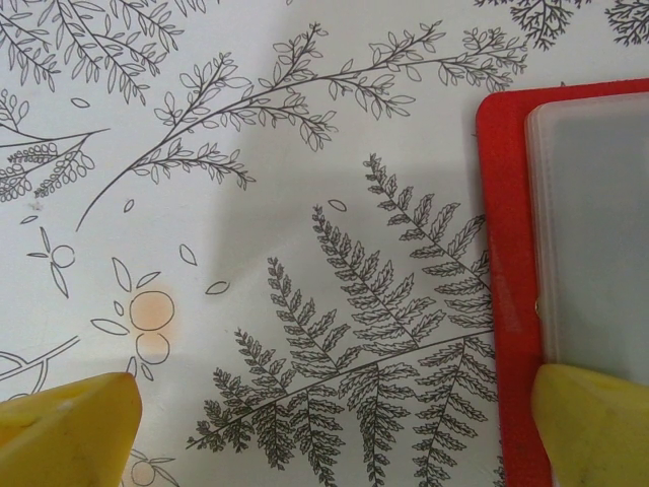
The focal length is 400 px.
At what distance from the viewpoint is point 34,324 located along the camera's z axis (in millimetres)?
110

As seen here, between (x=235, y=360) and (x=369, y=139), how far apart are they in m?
0.069

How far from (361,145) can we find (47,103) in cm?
9.2

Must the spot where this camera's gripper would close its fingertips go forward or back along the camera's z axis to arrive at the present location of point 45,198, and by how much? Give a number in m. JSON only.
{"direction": "forward", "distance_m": 0.018}

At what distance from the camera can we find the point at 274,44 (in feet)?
0.357

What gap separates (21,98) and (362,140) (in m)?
0.100

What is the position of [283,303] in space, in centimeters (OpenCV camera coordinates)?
(-1.2, 1.6, 10.5)

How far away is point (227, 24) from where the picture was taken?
110 millimetres

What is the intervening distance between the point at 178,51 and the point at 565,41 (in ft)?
0.344

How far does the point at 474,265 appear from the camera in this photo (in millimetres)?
101

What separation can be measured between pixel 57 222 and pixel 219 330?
0.185 ft

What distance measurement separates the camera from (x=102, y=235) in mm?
110

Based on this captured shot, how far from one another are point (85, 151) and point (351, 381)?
98 millimetres

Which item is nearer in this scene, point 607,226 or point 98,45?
point 607,226

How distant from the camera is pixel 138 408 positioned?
9.5cm

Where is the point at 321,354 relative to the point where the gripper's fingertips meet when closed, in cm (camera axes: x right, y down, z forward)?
(-0.3, -0.6, 0.9)

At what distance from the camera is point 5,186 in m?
0.113

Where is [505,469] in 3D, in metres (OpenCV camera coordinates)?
(0.044, 0.056, 0.098)

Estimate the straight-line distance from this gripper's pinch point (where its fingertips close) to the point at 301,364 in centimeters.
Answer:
1.3

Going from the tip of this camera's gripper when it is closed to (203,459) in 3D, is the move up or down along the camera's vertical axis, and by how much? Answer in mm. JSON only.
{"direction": "down", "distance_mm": 23}

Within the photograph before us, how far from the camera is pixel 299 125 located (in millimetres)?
107

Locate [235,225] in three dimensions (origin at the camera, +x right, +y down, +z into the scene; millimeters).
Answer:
(-25, -5, 107)

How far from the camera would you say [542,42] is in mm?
103
